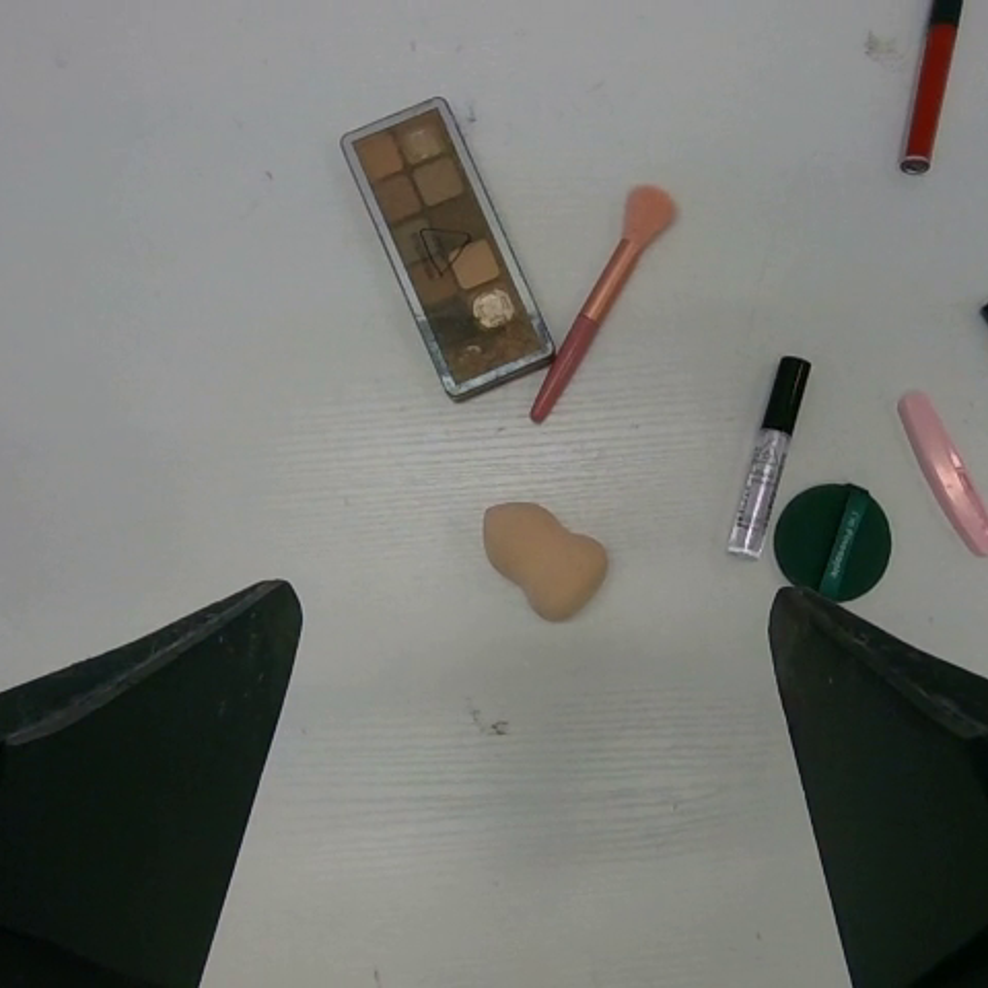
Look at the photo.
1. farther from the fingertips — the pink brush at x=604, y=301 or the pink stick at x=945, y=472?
pink stick
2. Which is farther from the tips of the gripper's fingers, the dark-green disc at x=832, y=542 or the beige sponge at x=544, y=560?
dark-green disc
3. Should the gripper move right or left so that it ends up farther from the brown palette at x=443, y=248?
right
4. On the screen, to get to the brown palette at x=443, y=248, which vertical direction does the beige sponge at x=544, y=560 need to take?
up
